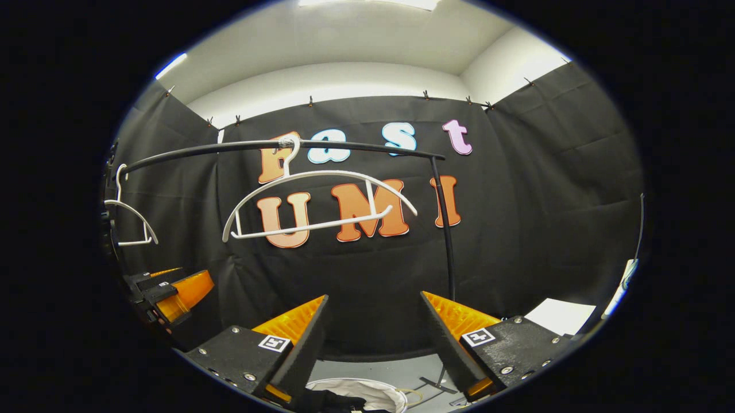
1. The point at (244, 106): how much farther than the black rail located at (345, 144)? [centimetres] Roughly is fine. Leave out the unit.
67
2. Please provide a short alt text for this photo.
A fisheye view from a gripper shows white hangers on a black rail before a dark curtain decorated with colourful letters.
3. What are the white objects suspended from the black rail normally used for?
They are normally used for hanging clothes.
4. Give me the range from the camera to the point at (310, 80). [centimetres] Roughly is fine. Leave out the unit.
121
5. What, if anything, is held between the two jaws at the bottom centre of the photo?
Nothing is held between the jaws, which are open and empty.
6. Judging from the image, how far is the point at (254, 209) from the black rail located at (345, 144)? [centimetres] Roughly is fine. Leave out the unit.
86
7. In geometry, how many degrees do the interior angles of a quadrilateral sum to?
The interior angles of a quadrilateral sum to 360 degrees.
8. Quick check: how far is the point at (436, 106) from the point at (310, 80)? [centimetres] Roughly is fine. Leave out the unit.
115
